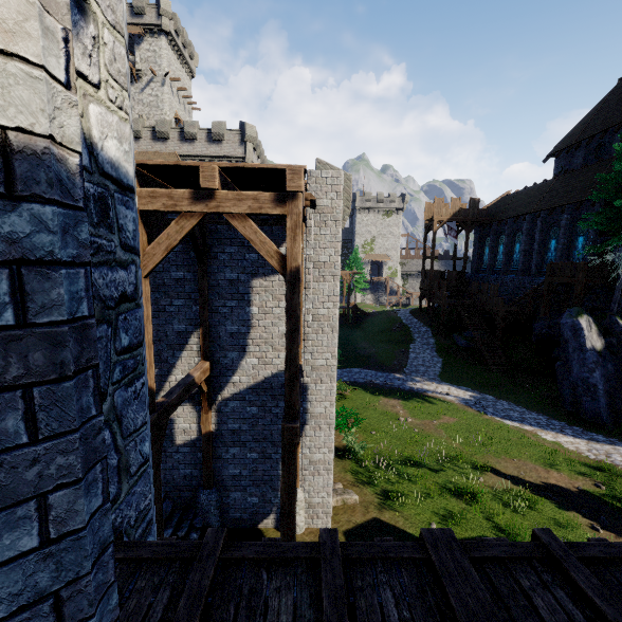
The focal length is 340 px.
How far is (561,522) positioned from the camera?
1100 cm

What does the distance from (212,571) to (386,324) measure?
39454 millimetres

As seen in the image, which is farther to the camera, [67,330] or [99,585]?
[99,585]

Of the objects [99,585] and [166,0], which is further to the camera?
[166,0]

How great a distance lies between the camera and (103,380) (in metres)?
2.73

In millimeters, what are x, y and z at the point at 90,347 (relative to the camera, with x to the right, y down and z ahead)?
(-1053, 176, 1629)

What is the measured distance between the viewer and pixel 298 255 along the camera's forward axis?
568 centimetres

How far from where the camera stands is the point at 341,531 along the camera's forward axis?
10.5m

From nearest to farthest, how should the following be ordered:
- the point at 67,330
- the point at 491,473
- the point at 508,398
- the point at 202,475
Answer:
the point at 67,330, the point at 202,475, the point at 491,473, the point at 508,398

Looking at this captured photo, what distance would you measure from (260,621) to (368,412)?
60.4ft

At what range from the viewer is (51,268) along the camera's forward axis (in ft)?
4.60

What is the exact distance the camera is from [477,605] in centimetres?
233

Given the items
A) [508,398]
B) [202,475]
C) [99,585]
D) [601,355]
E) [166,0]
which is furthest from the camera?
[166,0]

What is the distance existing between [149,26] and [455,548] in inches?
2232

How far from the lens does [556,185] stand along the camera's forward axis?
99.5 feet

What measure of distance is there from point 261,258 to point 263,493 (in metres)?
7.23

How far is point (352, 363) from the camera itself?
29.9 metres

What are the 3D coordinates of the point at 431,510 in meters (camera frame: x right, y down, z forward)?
(4.16, 6.92, 11.45)

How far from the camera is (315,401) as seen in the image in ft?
33.0

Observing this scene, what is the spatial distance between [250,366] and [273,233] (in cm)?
388

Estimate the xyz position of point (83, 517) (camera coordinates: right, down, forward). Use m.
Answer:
(-1.07, 0.97, 1.57)

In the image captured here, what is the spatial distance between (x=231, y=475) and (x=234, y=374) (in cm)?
324

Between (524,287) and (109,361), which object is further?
(524,287)
